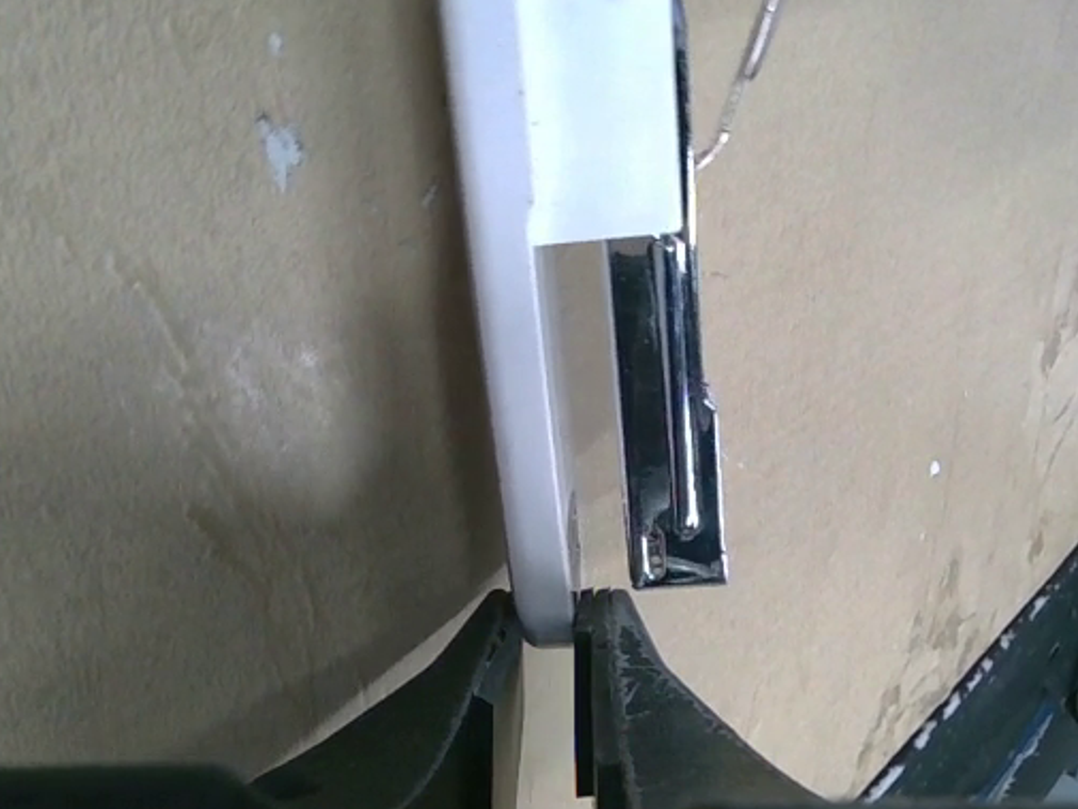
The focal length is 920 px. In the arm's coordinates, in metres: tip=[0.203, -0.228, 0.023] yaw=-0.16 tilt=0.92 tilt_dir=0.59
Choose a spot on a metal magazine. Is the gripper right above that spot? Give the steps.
Metal magazine: pixel (667, 417)
Spot straight below the gripper: (500, 581)
Offset right in the image ≈ 0.006 m
Offset up in the image ≈ 0.033 m
Image right, in the arm's axes = (cos(yaw), sin(yaw)) = (cos(-0.16), sin(-0.16)) = (0.987, -0.159)
Image up, in the arm's axes = (-sin(yaw), cos(yaw)) = (0.159, 0.987)
Move = offset right × image right + offset up × image up = 0.006 × (0.987, -0.159) + 0.033 × (0.159, 0.987) = (0.011, 0.032) m
Goal = tip + move = (0.203, -0.228) + (0.011, 0.032) = (0.214, -0.196) m
Length of the move = √(0.011² + 0.032²) = 0.034 m
Lined up (within 0.02 m)? 0.034 ≥ 0.02, so no
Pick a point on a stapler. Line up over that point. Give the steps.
Stapler: pixel (517, 321)
Spot straight below the gripper: (500, 581)
Offset right in the image ≈ -0.017 m
Offset up in the image ≈ 0.049 m
Image right, in the arm's axes = (cos(yaw), sin(yaw)) = (cos(-0.16), sin(-0.16)) = (0.987, -0.159)
Image up, in the arm's axes = (-sin(yaw), cos(yaw)) = (0.159, 0.987)
Move = offset right × image right + offset up × image up = -0.017 × (0.987, -0.159) + 0.049 × (0.159, 0.987) = (-0.009, 0.051) m
Goal = tip + move = (0.203, -0.228) + (-0.009, 0.051) = (0.194, -0.177) m
Length of the move = √((-0.009)² + 0.051²) = 0.052 m
Lined up before moving (within 0.02 m)? 0.052 ≥ 0.02, so no
